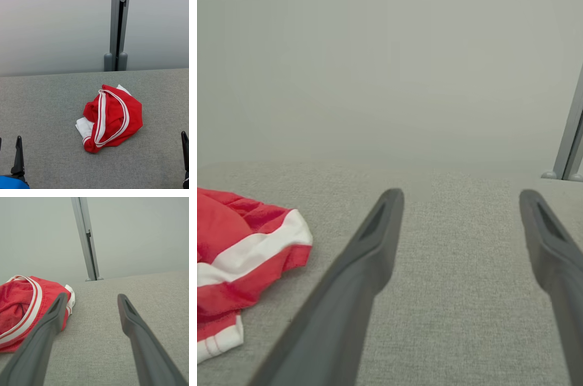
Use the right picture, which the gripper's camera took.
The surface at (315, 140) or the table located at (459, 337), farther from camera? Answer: the surface at (315, 140)
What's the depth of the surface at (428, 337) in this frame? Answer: 21.3 centimetres
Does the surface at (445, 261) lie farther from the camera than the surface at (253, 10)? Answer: nope
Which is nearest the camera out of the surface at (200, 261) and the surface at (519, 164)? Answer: the surface at (200, 261)
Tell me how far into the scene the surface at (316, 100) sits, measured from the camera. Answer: 73.8 centimetres
